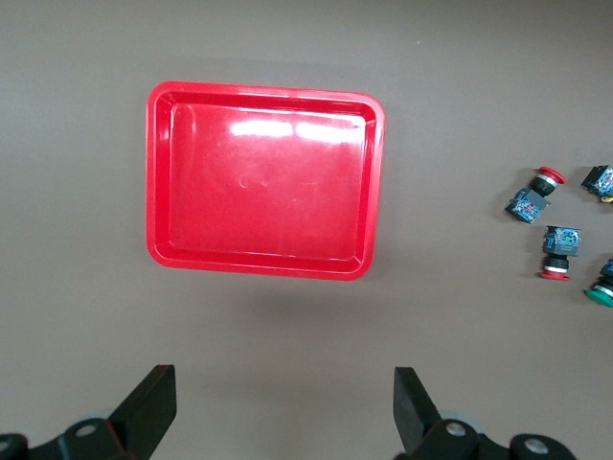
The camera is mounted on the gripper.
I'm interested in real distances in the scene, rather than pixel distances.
1. Could you work out the distance between the spot at (291, 432) and the spot at (107, 341)?
33.6 cm
2. Could you work out the distance between the spot at (570, 80) and the spot at (34, 350)?
91.9 cm
3. Could you work out the distance between the spot at (295, 59) and the spot at (537, 360)?
59.2 cm
4. Which object has the greater depth, the spot at (34, 350) or the spot at (295, 59)?
the spot at (34, 350)
5. Could you estimate how far the spot at (250, 236) is from the camera?
56.4 cm
6. what depth is the spot at (570, 80) at
52.0 cm
